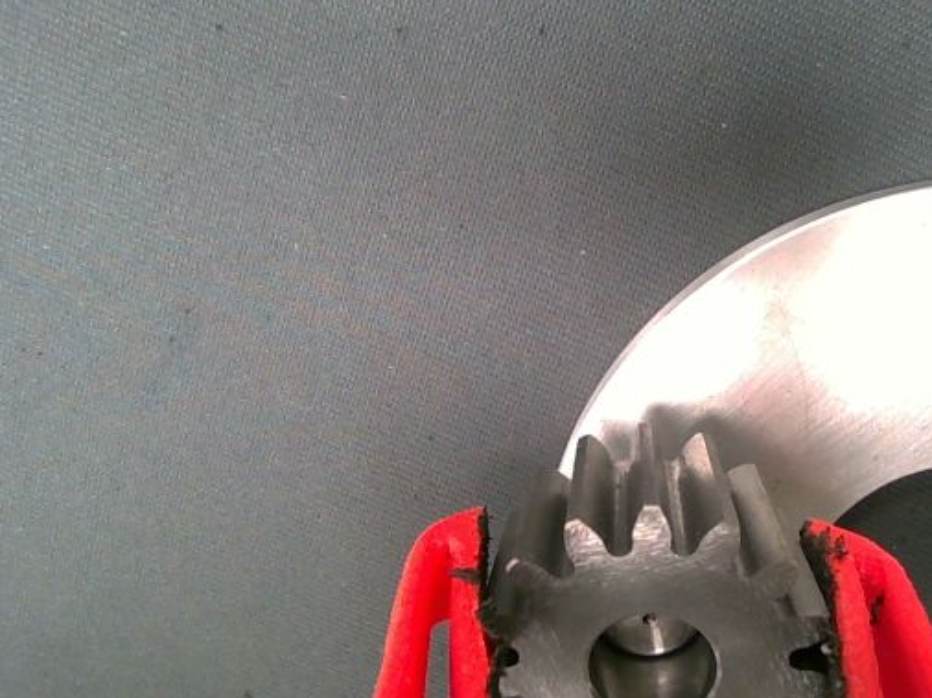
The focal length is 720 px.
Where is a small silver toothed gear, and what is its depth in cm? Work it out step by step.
Position in the image: (660, 599)
Edge pixels: (494, 622), (823, 606)
Span in pixels = sqrt((823 - 494)^2 + (622 - 606)^2) = 329 px
Actual span ≈ 3.7 cm
Depth = focal length * actual span / span in pixels = 720 * 3.7 / 329 = 8.1 cm
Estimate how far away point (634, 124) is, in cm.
10.9
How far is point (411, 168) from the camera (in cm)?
11.2
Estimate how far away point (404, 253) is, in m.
0.116
